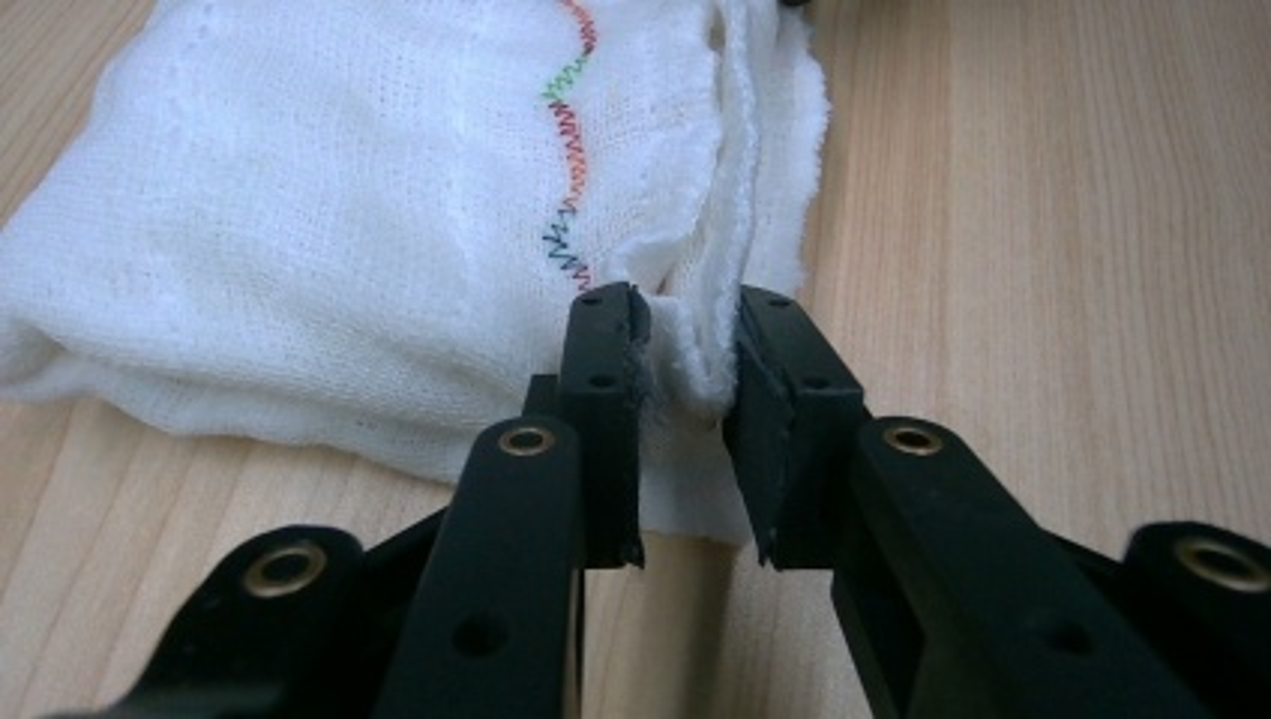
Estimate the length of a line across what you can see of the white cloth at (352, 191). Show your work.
True span ~ 12.7 cm
Endpoints: (82, 137), (796, 281)
Span in pixels = sqrt((796 - 82)**2 + (281 - 137)**2) = 728 px
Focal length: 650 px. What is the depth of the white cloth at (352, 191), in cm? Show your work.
Depth = focal length * true span / span in pixels = 650 * 12.7 / 728 = 11.3 cm
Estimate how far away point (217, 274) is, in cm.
10.4
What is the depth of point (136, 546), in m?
0.114
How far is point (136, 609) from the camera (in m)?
0.110
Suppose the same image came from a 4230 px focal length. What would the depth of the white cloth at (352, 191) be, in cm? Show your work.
Depth = focal length * true span / span in pixels = 4230 * 12.7 / 728 = 73.8 cm
